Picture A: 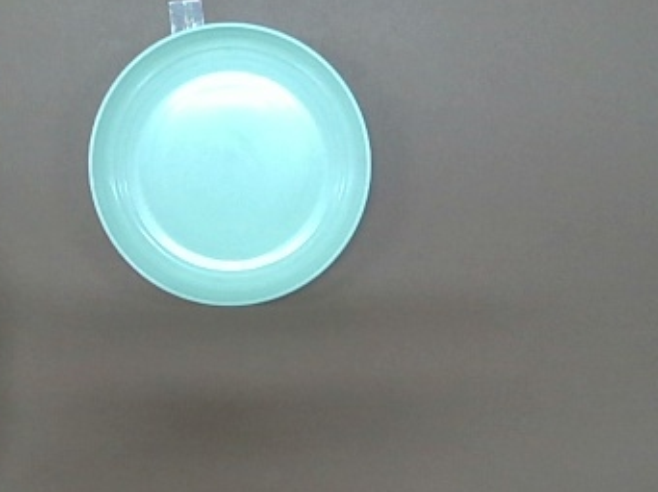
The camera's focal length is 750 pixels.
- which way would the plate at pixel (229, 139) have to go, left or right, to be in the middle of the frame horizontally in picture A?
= right
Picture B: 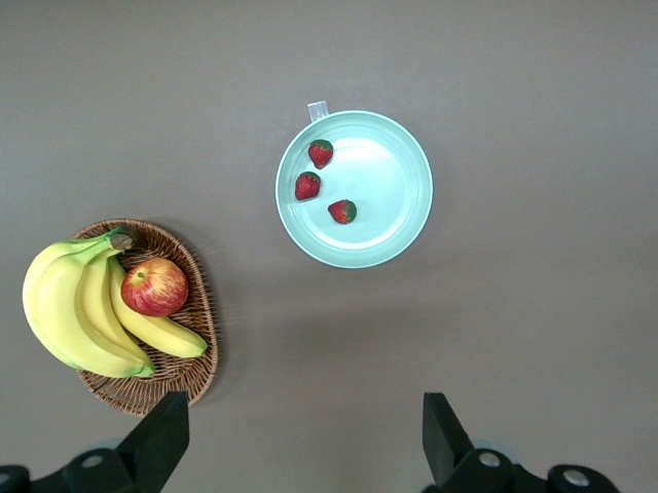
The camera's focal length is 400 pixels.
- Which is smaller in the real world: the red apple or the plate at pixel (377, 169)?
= red apple
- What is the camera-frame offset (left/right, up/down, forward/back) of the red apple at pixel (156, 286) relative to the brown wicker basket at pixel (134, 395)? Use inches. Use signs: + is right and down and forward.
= (2.6, -6.4, -3.0)
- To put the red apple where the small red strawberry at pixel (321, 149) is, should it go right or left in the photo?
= right
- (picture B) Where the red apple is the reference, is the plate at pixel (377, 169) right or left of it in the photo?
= right
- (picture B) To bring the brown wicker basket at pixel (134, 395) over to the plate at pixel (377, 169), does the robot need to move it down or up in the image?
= up
